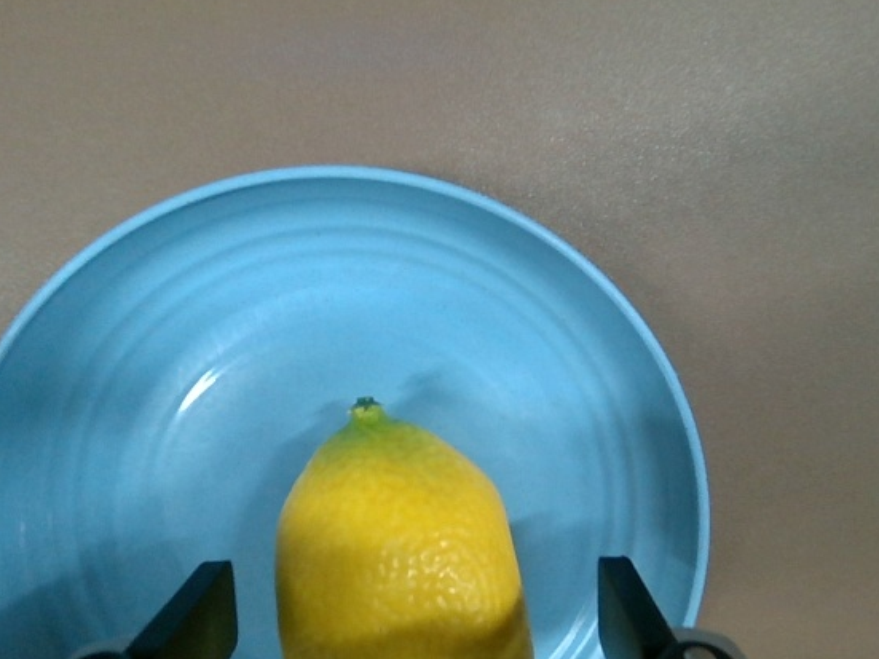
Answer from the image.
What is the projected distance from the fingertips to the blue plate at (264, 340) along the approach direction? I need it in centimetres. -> 0.8 centimeters
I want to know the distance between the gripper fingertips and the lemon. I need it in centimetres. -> 4.2 centimeters
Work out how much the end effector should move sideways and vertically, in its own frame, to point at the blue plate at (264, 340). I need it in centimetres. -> Left by 4.1 centimeters, up by 6.0 centimeters
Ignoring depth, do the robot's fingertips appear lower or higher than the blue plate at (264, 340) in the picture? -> Lower
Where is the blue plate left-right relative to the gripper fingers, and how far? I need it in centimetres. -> Left by 4.1 centimeters
